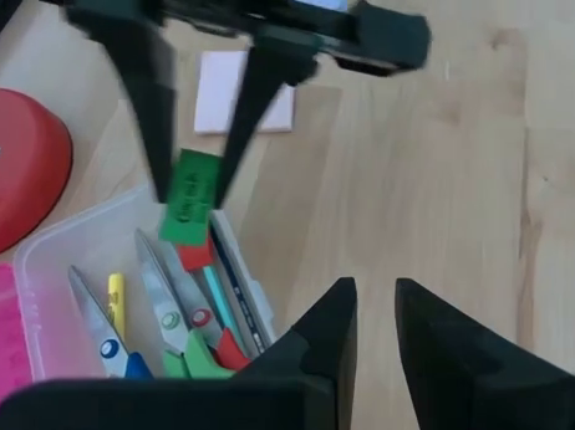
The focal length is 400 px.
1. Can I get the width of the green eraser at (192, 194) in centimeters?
2.0 cm
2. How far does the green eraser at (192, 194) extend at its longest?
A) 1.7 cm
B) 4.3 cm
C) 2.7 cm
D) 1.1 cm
B) 4.3 cm
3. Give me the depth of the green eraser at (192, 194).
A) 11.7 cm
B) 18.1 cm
B) 18.1 cm
